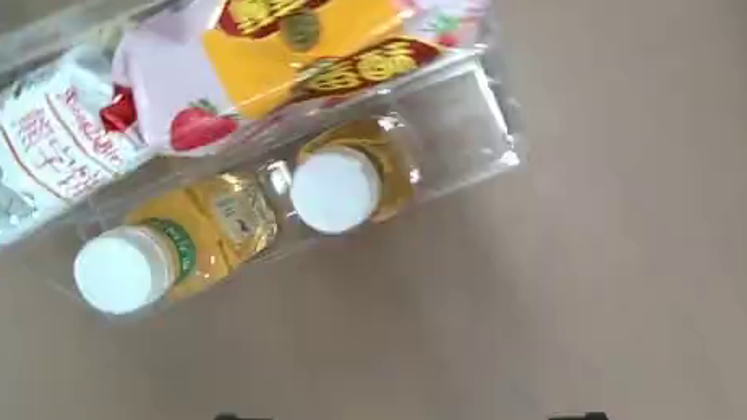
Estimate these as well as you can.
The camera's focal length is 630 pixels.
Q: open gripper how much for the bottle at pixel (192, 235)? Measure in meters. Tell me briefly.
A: The span of the bottle at pixel (192, 235) from edge to edge is 0.057 meters.
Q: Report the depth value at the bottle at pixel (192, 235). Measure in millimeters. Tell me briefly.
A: In camera coordinates, the bottle at pixel (192, 235) has a depth of 342 millimeters.
